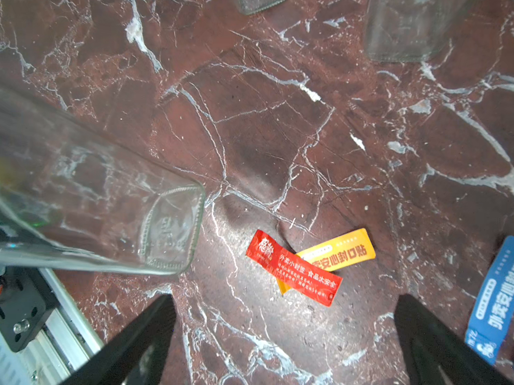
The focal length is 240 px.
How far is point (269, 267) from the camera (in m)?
0.177
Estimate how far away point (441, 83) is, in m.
0.169
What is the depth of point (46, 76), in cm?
27.6
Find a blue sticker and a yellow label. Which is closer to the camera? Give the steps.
Blue sticker: at (513, 266), depth ~ 15.2 cm
Yellow label: at (348, 249), depth ~ 17.9 cm
Comparison: 15.2 < 17.9
Closer to the camera: blue sticker
